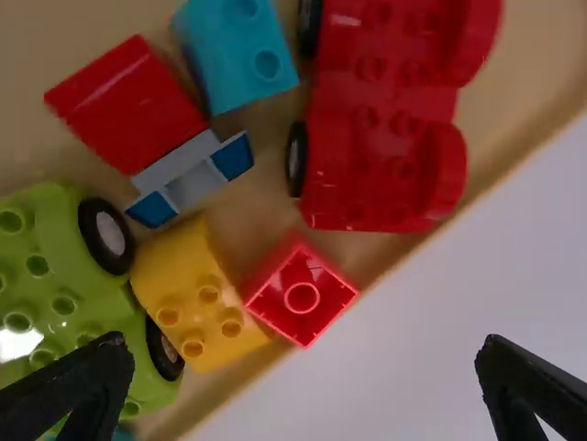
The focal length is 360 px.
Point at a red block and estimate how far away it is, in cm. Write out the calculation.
Pixel: (125, 105)
Opposite edges: (81, 140), (174, 79)
Span in the image = sqrt((174 - 81)**2 + (140 - 79)**2) = 111 px
Real span ~ 3.4 cm
Depth = focal length * real span / span in the image = 360 * 3.4 / 111 = 11.0 cm
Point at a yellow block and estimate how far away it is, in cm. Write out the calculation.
Pixel: (180, 284)
Opposite edges: (157, 235), (228, 363)
Span in the image = sqrt((228 - 157)**2 + (363 - 235)**2) = 146 px
Real span ~ 5.8 cm
Depth = focal length * real span / span in the image = 360 * 5.8 / 146 = 14.3 cm
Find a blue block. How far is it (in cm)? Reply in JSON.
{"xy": [233, 45], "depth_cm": 10.5}
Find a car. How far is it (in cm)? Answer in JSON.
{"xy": [376, 156], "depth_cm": 12.4}
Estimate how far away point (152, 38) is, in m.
0.126
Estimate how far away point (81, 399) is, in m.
0.074
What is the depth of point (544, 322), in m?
0.189
